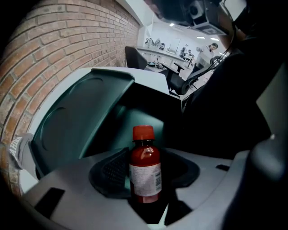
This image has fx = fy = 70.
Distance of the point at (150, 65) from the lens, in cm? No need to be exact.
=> About 213 cm
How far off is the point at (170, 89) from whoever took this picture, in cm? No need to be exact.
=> About 107 cm
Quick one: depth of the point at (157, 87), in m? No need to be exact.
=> About 0.26 m
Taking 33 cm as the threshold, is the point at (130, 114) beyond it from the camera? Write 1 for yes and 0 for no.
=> 0
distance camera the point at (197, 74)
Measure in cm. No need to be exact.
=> About 63 cm
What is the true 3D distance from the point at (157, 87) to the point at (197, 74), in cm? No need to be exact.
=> About 79 cm
